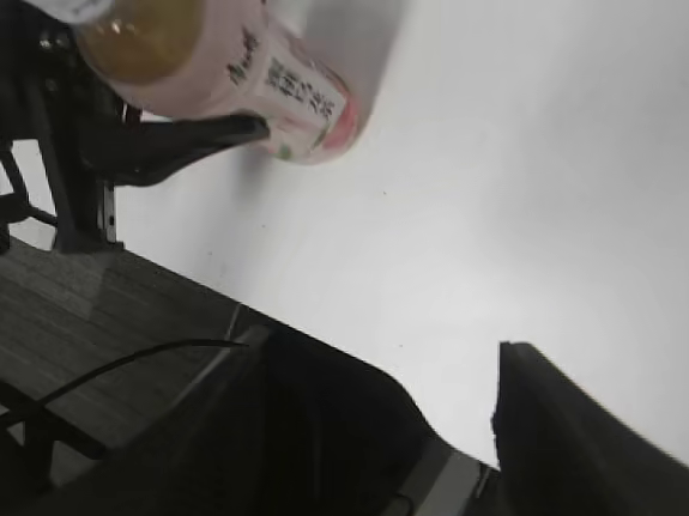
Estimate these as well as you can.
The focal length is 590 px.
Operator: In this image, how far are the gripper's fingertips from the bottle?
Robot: The fingertips are 13.6cm from the bottle.
